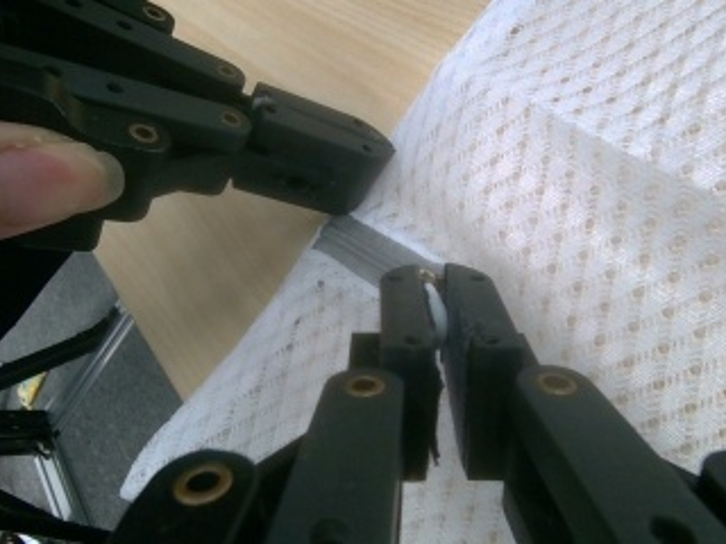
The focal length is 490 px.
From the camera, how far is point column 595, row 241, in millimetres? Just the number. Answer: 115
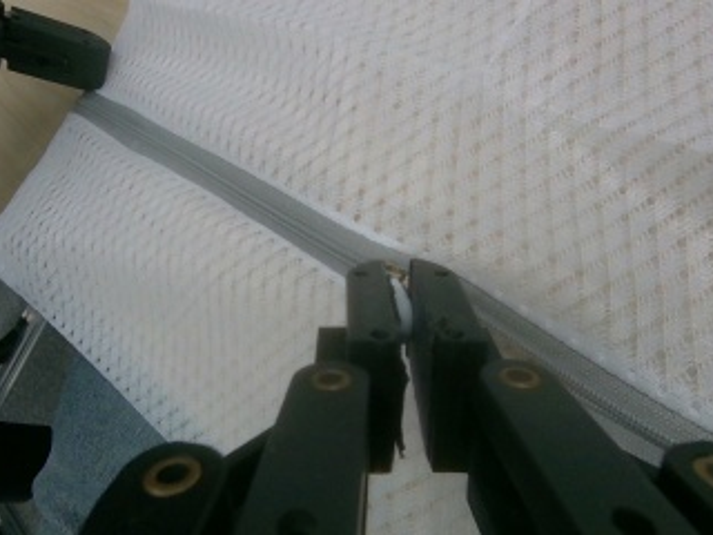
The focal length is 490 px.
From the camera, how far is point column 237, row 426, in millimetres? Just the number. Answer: 168
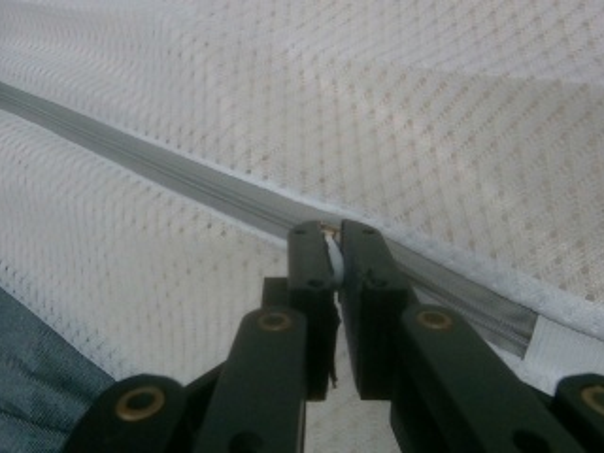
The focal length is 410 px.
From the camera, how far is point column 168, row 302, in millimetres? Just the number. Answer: 177
